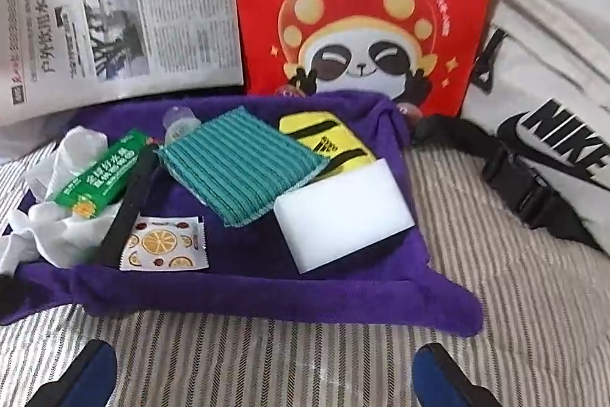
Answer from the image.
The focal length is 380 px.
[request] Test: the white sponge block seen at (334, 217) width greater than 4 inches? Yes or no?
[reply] no
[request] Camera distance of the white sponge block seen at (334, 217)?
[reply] The white sponge block seen at (334, 217) sits about 23.3 centimetres away.
